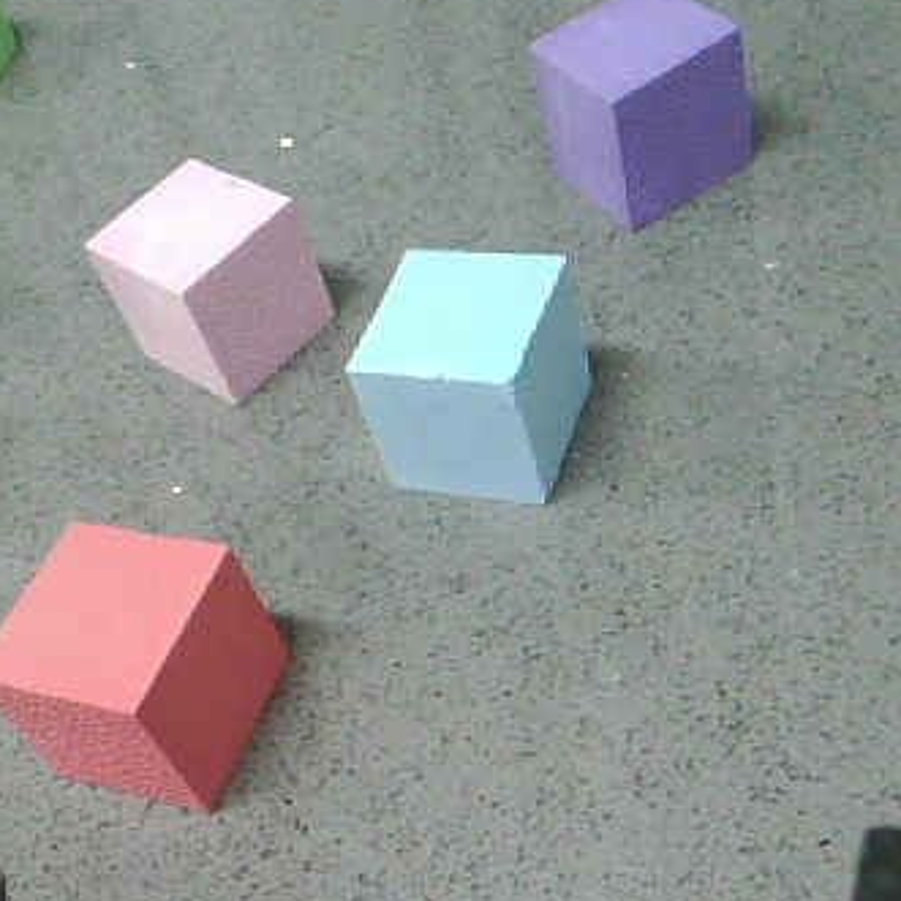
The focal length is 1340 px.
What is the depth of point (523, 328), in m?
0.43
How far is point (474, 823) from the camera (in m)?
0.40
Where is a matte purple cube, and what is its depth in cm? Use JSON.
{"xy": [641, 80], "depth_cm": 50.0}
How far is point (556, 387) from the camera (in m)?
0.46
